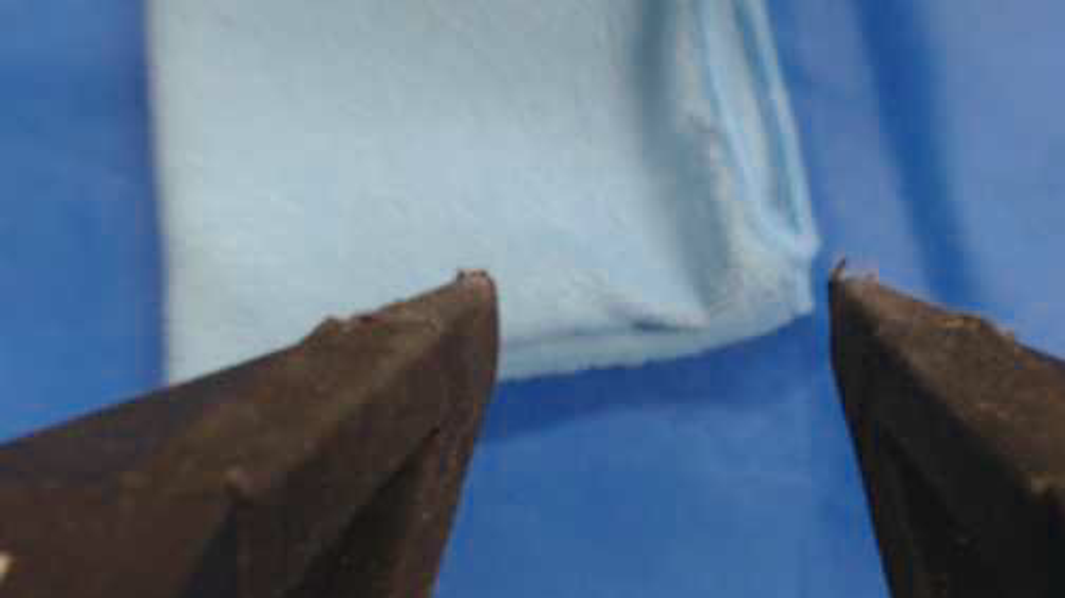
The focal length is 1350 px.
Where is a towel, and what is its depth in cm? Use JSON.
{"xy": [461, 30], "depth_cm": 31.0}
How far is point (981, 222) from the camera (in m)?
0.292
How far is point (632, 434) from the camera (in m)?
0.292
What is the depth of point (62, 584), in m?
0.089
